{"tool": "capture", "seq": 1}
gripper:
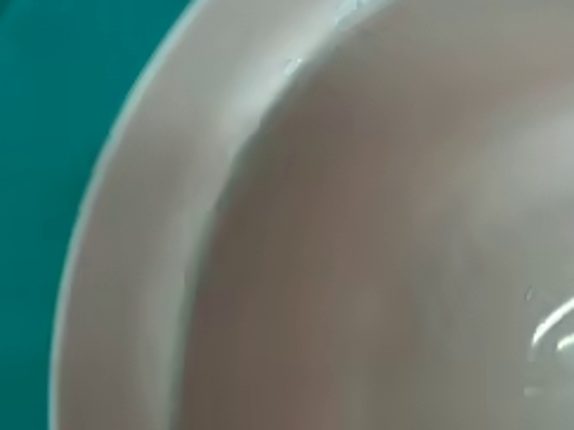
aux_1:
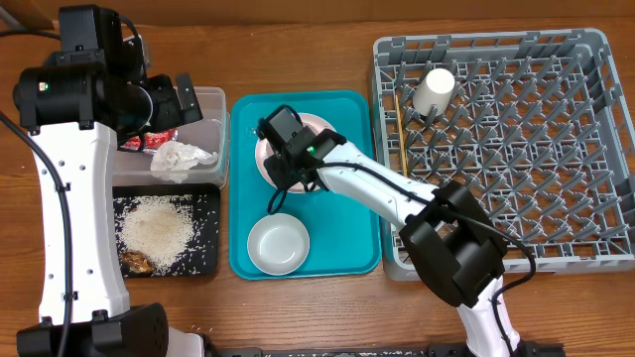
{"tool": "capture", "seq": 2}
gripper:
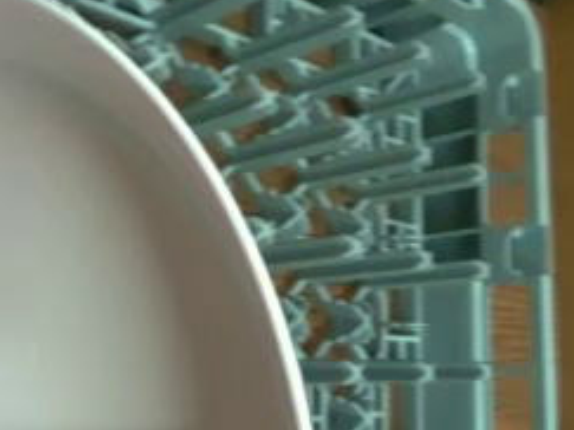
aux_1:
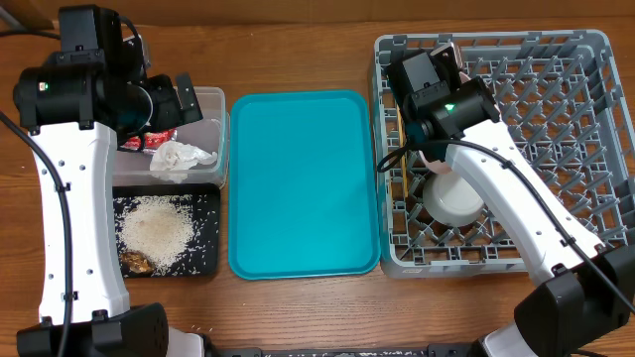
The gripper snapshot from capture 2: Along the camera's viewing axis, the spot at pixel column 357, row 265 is 0.407m out.
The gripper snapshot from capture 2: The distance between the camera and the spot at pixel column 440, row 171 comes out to 0.441m.
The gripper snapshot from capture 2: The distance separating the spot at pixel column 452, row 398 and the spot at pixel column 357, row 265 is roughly 0.095m.
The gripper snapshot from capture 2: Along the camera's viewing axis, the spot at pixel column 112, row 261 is 0.105m out.
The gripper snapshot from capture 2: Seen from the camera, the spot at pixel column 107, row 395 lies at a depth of 0.106m.
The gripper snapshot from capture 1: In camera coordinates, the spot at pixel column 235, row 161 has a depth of 0.128m.
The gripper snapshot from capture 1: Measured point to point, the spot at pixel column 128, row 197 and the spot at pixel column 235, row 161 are 0.018m apart.
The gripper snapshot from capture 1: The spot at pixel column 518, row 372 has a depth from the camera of 0.125m.
